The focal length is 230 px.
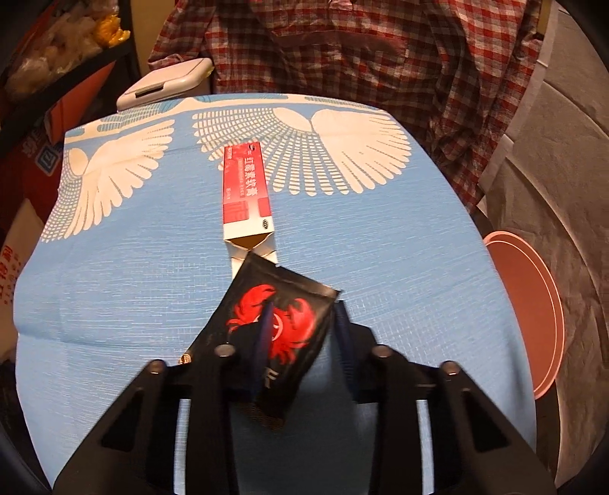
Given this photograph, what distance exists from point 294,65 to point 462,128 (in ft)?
1.354

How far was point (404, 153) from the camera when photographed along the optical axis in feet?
0.793

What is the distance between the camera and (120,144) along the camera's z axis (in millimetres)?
201

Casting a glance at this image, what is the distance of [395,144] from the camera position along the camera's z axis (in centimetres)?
25.2

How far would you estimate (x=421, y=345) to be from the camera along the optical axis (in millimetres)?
127

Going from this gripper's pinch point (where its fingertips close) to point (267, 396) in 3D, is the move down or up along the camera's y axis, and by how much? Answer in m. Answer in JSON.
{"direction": "down", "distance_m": 0.037}

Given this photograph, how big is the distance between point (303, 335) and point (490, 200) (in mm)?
473

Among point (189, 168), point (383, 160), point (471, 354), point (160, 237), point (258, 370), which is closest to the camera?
point (258, 370)

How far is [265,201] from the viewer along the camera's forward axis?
16.0 cm

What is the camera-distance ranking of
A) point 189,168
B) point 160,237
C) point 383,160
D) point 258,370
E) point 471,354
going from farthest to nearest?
point 383,160 > point 189,168 > point 160,237 > point 471,354 > point 258,370

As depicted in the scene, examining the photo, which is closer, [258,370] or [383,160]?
[258,370]

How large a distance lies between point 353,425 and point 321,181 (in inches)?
7.55

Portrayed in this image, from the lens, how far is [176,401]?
0.062 m

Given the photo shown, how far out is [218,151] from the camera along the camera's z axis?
21.4 cm

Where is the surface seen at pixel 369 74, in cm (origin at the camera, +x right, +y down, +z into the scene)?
(14.2, -38.1, 39.9)

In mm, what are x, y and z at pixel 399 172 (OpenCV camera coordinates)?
(98, -79, 221)

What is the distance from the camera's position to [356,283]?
0.153 m

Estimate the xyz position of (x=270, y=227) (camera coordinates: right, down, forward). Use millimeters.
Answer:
(-22, -13, 148)

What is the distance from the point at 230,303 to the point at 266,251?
0.151 ft

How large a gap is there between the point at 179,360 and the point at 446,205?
0.254m

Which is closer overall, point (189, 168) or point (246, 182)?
point (246, 182)

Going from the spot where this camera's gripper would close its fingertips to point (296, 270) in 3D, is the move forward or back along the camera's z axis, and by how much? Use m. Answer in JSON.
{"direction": "forward", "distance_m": 0.024}

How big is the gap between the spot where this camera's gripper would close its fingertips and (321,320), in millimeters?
19

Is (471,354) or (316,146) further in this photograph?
(316,146)

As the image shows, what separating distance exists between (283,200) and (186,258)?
0.297ft

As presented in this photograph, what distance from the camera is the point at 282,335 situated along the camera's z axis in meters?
0.108

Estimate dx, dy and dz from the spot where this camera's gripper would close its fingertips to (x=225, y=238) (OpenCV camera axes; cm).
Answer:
(-5.0, -4.1, 1.2)
